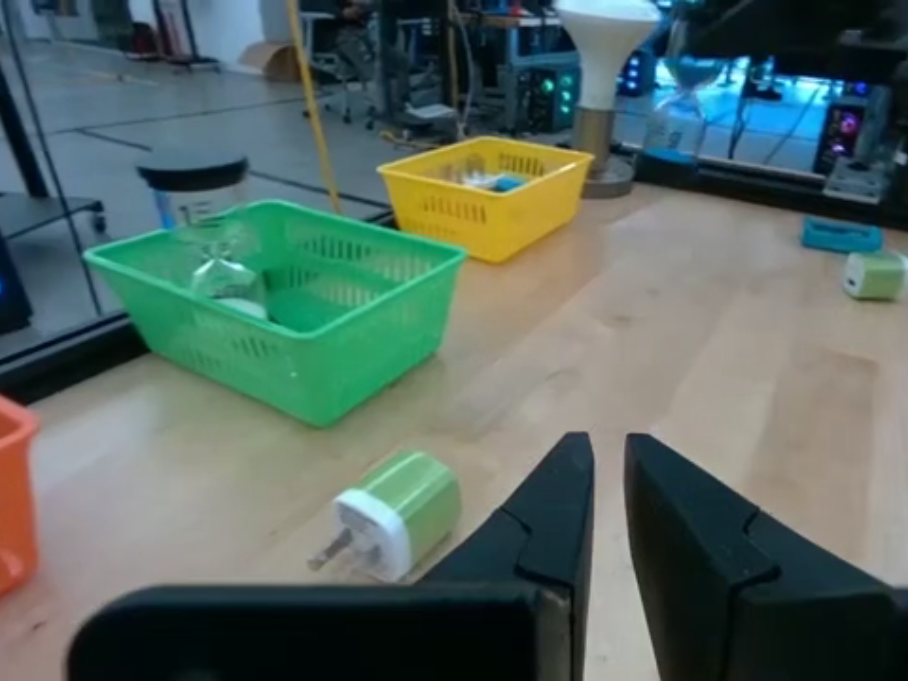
Going by the hand-eye camera, the hand must shift toward the green-and-white plug @ column 388, row 511 down.
The lateral move that lines the hand up with the green-and-white plug @ column 388, row 511 is 6.1 centimeters left.
The along-axis distance from the fingertips to the green-and-white plug @ column 388, row 511 works out to 6.7 centimeters.
